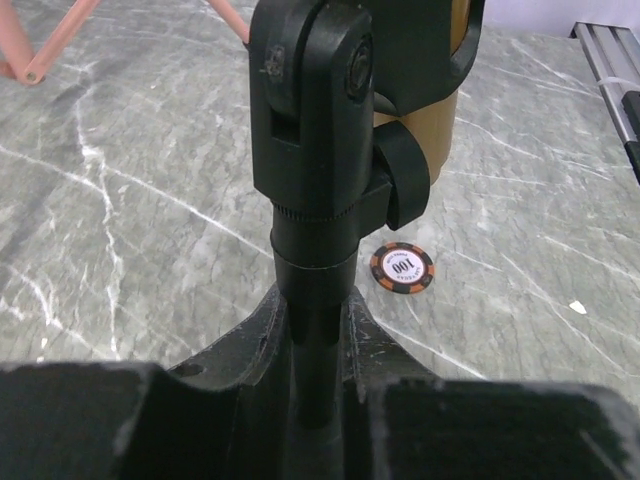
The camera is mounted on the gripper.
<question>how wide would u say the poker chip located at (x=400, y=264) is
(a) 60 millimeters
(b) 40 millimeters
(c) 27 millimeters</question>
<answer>b</answer>
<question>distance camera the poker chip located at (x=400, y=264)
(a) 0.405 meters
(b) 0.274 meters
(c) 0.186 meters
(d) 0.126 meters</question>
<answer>b</answer>
